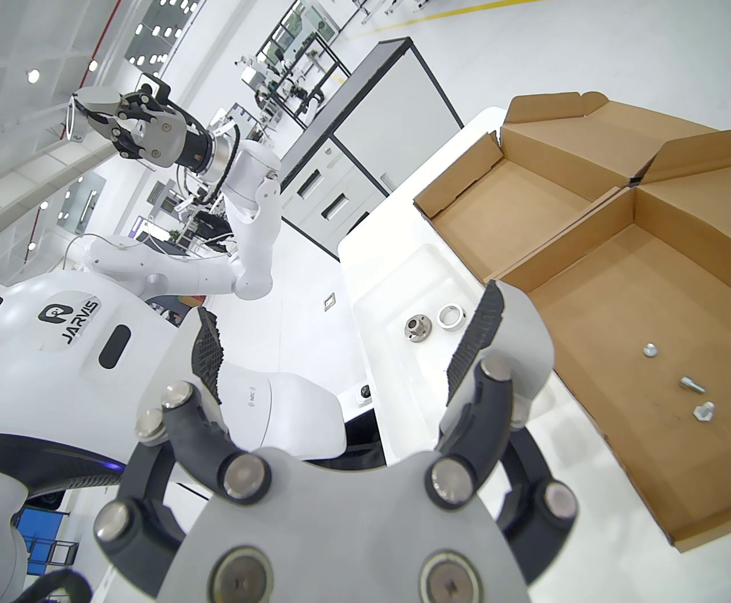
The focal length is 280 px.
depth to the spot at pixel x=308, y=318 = 97.6 in
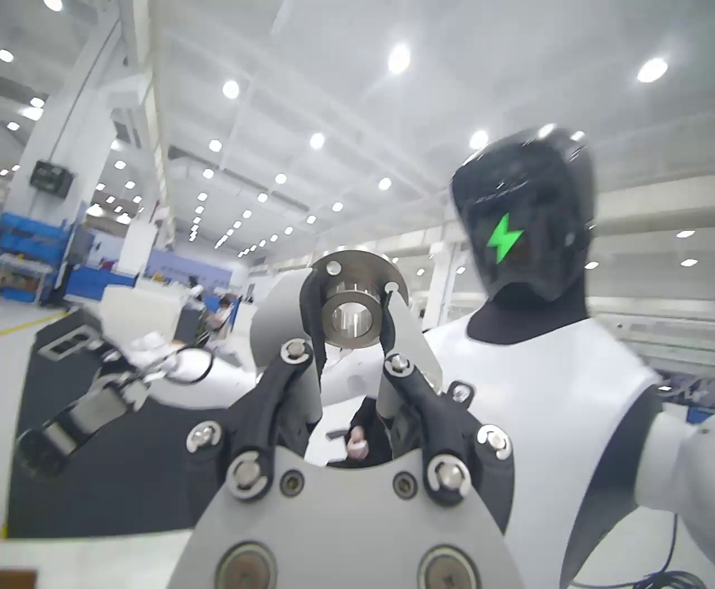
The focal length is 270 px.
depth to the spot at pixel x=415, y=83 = 164.8 in
